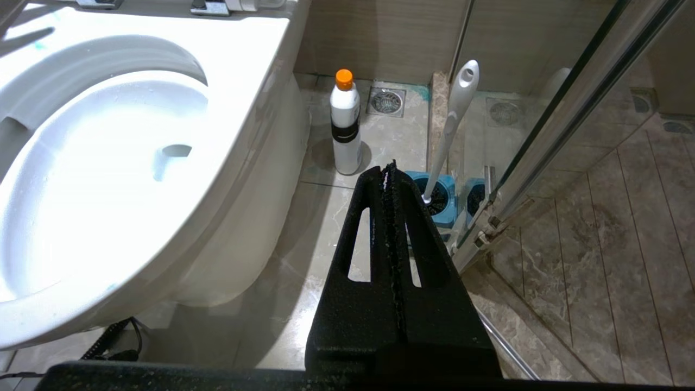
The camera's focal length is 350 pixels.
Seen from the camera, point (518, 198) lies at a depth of 0.351m.
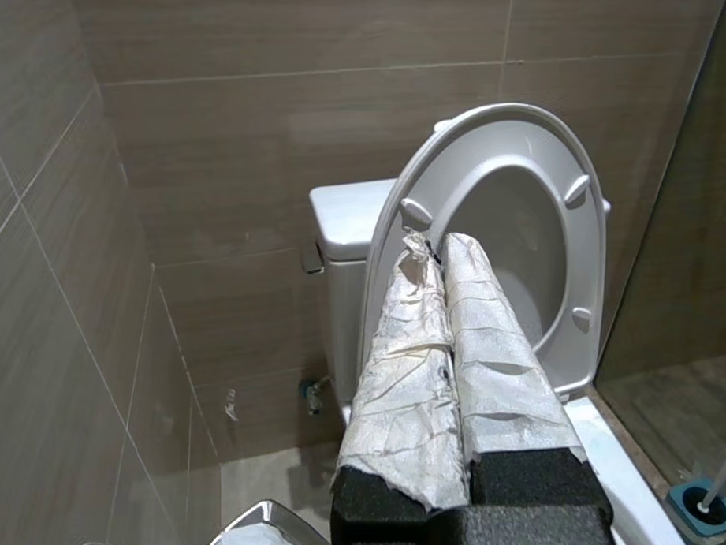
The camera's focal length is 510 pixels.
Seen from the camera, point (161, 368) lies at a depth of 0.861m.
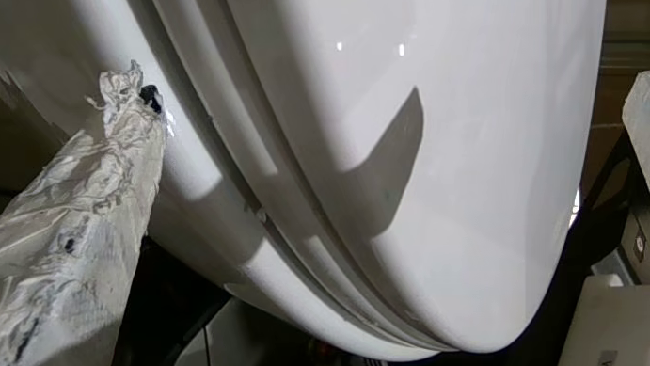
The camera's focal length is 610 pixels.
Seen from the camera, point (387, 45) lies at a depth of 0.150m.
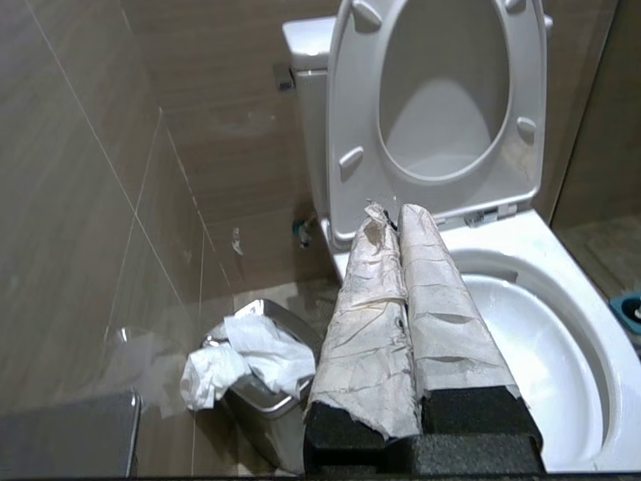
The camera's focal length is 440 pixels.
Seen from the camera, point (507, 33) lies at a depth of 0.617m.
